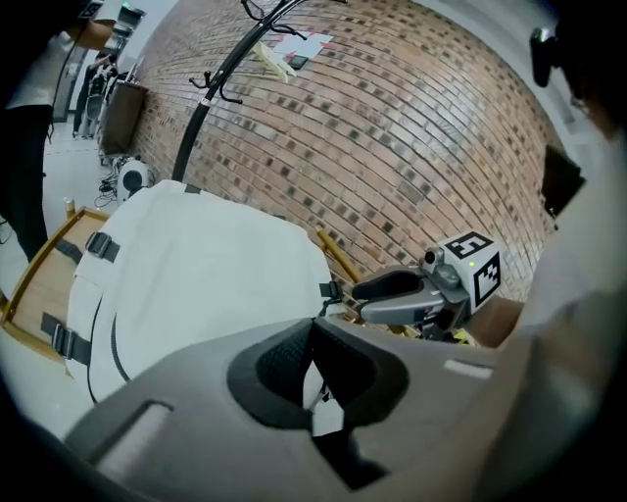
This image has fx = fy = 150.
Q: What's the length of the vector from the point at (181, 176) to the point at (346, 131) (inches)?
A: 27.9in or so.
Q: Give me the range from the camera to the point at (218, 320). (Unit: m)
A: Around 0.135m.
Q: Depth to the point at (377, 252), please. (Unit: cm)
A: 66.2cm.
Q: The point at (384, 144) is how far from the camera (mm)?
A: Depth: 516mm.
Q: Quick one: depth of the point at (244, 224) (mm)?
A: Approximately 219mm.
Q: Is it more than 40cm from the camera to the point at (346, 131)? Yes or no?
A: Yes
